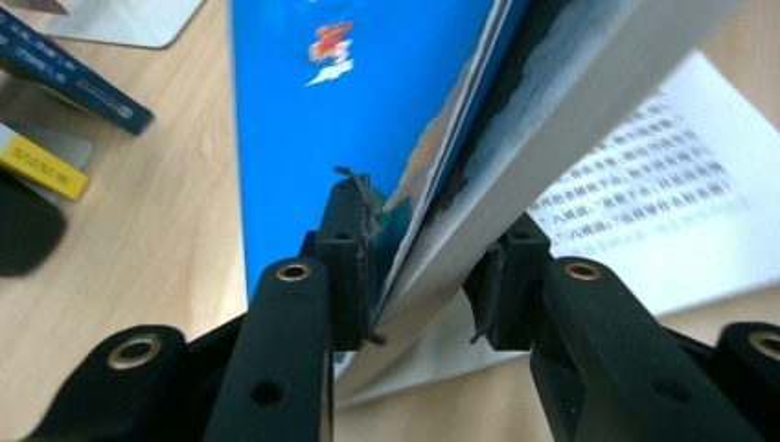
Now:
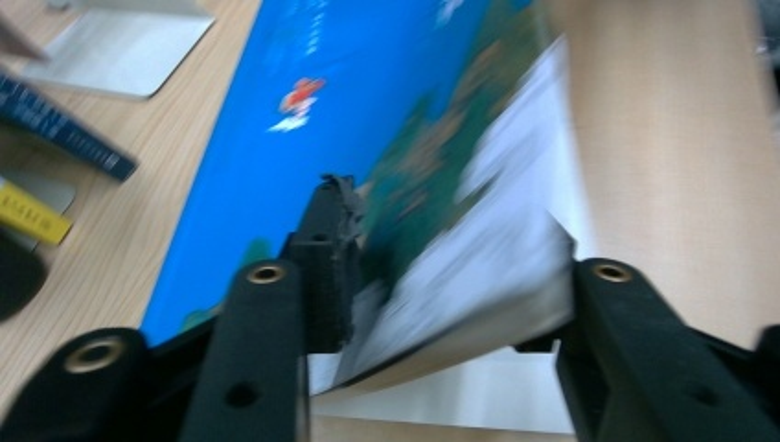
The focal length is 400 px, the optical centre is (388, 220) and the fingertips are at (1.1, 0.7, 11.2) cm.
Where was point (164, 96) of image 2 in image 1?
[181, 46]
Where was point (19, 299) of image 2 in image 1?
[38, 252]
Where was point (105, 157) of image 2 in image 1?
[120, 110]
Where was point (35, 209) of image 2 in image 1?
[49, 163]
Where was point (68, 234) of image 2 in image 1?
[88, 189]
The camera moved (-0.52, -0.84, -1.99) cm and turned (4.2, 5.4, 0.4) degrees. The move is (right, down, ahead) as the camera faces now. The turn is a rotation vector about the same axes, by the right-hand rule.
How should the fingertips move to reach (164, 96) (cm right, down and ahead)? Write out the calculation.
In image 1: (181, 46)
Lens distortion: small
Without the rotation = (181, 46) rotated by (-4.2, -5.4, -0.4) degrees = (137, 73)
Parallax in x = 137 - 164 = -27 px
Pixels from centre = 137 - 388 = -251 px
Depth = (focal length * move right - pixels from centre * move ahead) / parallax = (400 * (-0.52) - (-251) * (-1.99)) / (-27) = (-208 - 499.49) / (-27) = -707.49 / (-27) = 26.2 cm
Right of the camera = (x - centre x) * depth / focal length = (164 - 388) * 26.2 / 400 = -14.7 cm
Down from the camera = (y - centre y) * depth / focal length = (96 - 220) * 26.2 / 400 = -8.1 cm
From the fingertips = (right, down, depth) - fingertips = (-14.7, -8.1, 26.2) - (1.1, 0.7, 11.2) = (-15.8, -8.8, 15.0) cm
Would the fingertips close on that exact spot? no
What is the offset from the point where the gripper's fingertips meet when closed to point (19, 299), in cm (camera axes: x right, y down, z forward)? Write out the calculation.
In image 1: (38, 252)
Lens distortion: small
Without the rotation = (38, 252) rotated by (-4.2, -5.4, -0.4) degrees = (-38, 289)
Parallax in x = -38 - 19 = -57 px
Pixels from centre = -38 - 388 = -426 px
Depth = (focal length * move right - pixels from centre * move ahead) / parallax = (400 * (-0.52) - (-426) * (-1.99)) / (-57) = (-208 - 847.74) / (-57) = -1055.74 / (-57) = 18.5 cm
Right of the camera ≈ -17.3 cm
Down from the camera ≈ 3.7 cm
From the fingertips = (right, down, depth) - fingertips = (-17.3, 3.7, 18.5) - (1.1, 0.7, 11.2) = (-18.4, 3.0, 7.3) cm
Would the fingertips close on that exact spot? no
